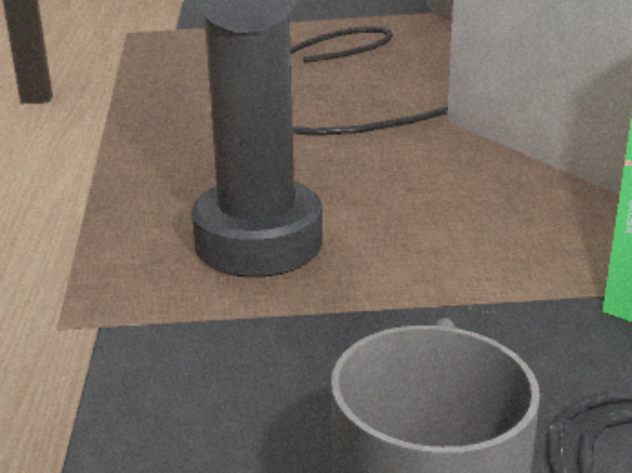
(1) How far away does the surface at (270, 301) sit from the point where this was shot? Tell me briefly.
Solution: About 60.6 centimetres.
(2) How far does the camera sit from the surface at (583, 84)? Answer in a sentence.
Solution: The surface at (583, 84) sits about 72.0 centimetres away.
(3) The surface at (425, 368) or the surface at (193, 157), which one's closer? Answer in a sentence.
Solution: I'd say the surface at (425, 368).
(4) Is it the case that the surface at (503, 392) is closer to the camera than the surface at (438, 0)? (yes/no)
Solution: yes
(5) Is the gap between the camera and the surface at (357, 315) smaller than 25 centimetres? (yes/no)
Solution: no
